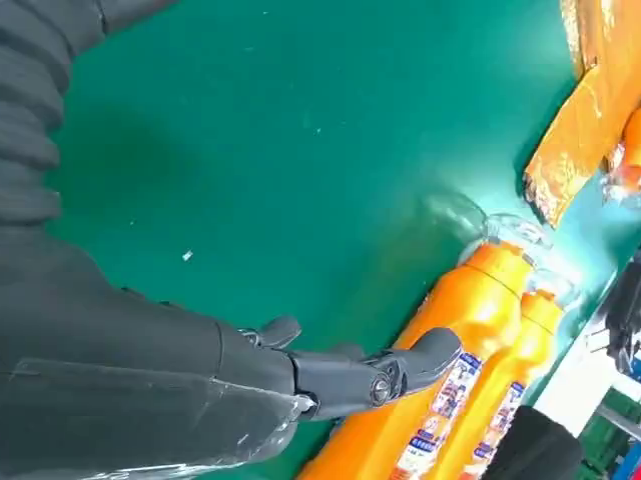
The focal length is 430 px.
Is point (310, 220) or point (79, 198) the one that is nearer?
point (79, 198)

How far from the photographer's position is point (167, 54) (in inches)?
7.16

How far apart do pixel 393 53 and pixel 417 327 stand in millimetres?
196

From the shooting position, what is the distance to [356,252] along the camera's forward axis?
11.62 inches

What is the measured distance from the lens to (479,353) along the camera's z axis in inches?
12.64

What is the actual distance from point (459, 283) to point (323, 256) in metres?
0.12

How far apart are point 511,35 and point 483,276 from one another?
6.98 inches

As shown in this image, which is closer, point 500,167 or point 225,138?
point 225,138

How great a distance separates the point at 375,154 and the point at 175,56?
0.13m

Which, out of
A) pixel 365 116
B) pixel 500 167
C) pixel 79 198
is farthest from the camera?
pixel 500 167

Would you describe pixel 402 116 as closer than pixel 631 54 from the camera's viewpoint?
Yes

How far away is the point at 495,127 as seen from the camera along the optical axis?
331 mm

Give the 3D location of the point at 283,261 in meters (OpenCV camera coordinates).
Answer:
(-0.021, 0.013, 0.261)

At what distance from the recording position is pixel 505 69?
0.31 metres

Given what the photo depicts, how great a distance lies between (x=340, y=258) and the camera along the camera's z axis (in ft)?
0.95

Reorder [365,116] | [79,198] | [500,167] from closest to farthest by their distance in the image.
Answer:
[79,198]
[365,116]
[500,167]

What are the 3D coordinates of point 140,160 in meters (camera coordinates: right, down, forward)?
(-0.077, -0.034, 0.193)

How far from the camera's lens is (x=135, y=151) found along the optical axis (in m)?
0.19

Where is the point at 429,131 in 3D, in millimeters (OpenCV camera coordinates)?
(74, -74, 290)

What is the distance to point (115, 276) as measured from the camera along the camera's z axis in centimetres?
20.7

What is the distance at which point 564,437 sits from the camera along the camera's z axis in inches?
21.77

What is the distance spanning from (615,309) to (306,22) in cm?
72.2

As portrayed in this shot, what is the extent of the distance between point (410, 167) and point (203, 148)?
144 mm
